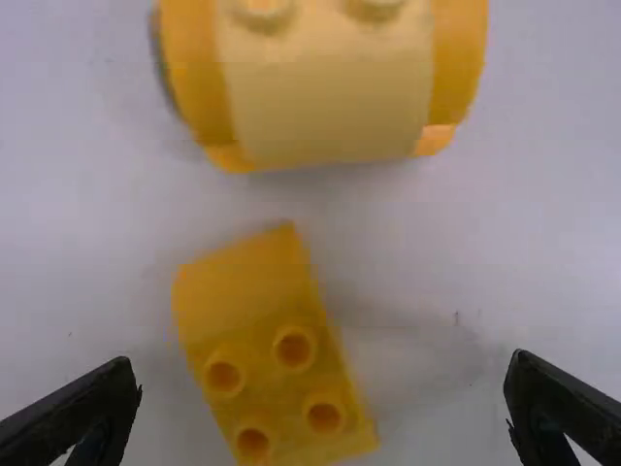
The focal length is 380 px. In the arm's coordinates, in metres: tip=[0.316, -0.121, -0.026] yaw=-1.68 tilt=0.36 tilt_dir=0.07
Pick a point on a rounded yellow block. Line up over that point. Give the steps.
Rounded yellow block: pixel (184, 24)
Spot straight below the gripper: (320, 374)
Gap right in the image ~ -0.019 m
Gap up in the image ~ 0.071 m
Image right, in the arm's axes = (cos(yaw), sin(yaw)) = (cos(-1.68), sin(-1.68)) = (-0.109, -0.994)
Image up, in the arm's axes = (-sin(yaw), cos(yaw)) = (0.994, -0.109)
Move = gap right * image right + gap up * image up = -0.019 * (-0.109, -0.994) + 0.071 * (0.994, -0.109) = (0.073, 0.011) m
Target = tip + move = (0.316, -0.121) + (0.073, 0.011) = (0.389, -0.110) m
Length of the move = sqrt(0.073**2 + 0.011**2) = 0.074 m
Lined up to begin with (within 0.02 m)? 0.074 >= 0.02, so no
